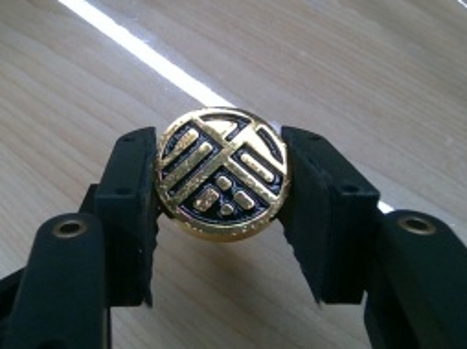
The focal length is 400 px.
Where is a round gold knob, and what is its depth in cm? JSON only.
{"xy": [219, 162], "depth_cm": 9.1}
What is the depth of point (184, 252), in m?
0.13
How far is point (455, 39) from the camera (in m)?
0.17
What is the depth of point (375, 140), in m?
0.15
